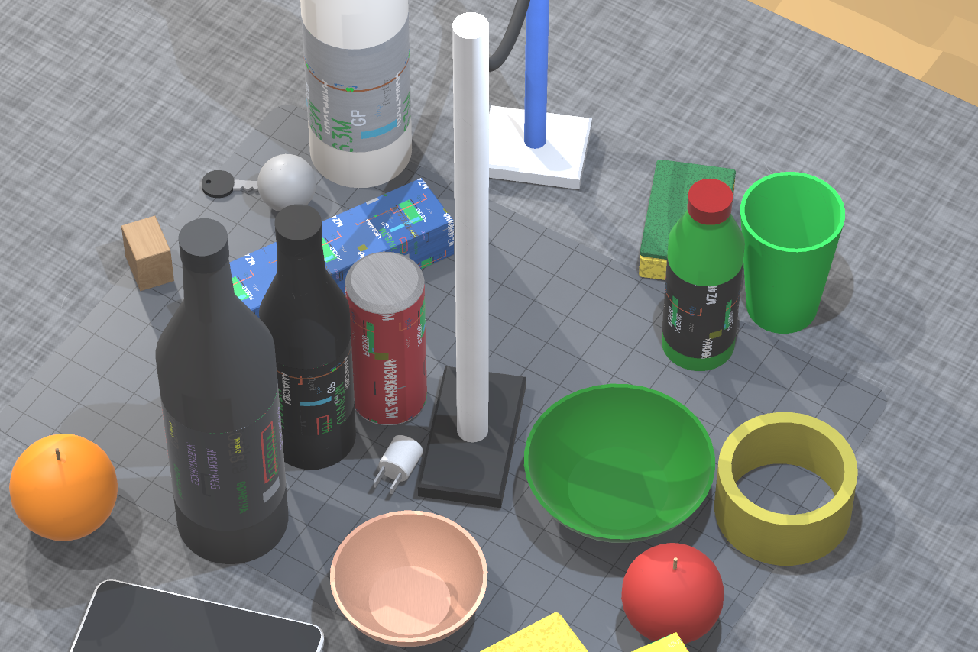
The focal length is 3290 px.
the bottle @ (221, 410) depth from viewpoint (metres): 2.08
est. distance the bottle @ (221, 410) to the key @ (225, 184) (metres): 0.37
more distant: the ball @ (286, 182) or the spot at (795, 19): spot at (795, 19)
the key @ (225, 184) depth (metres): 2.42
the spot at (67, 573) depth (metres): 2.21
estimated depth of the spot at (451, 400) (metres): 2.28
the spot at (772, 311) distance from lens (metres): 2.32
